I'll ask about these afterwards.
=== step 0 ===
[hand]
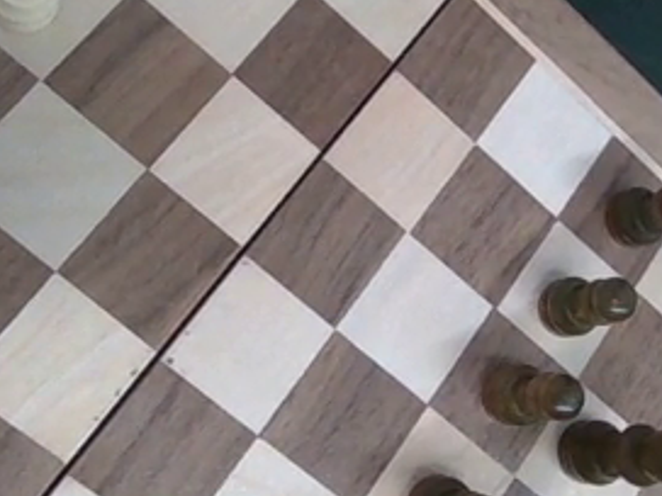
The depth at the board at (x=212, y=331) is 21.7 cm.
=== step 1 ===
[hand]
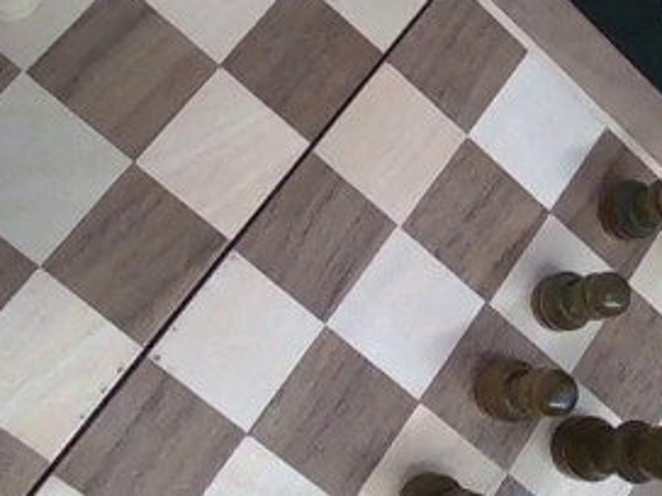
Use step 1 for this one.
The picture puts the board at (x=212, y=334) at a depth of 21.4 cm.
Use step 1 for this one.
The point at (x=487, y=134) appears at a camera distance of 24.3 cm.
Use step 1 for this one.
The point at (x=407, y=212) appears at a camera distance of 23.3 cm.
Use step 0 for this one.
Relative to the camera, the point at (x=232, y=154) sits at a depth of 22.4 cm.
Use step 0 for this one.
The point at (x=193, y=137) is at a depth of 22.2 cm.
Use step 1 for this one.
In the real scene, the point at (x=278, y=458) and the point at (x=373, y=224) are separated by 5.9 cm, point to point.
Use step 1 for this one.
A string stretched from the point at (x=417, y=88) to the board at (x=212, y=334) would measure 7.9 cm.
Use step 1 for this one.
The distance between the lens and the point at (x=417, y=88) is 23.8 cm.
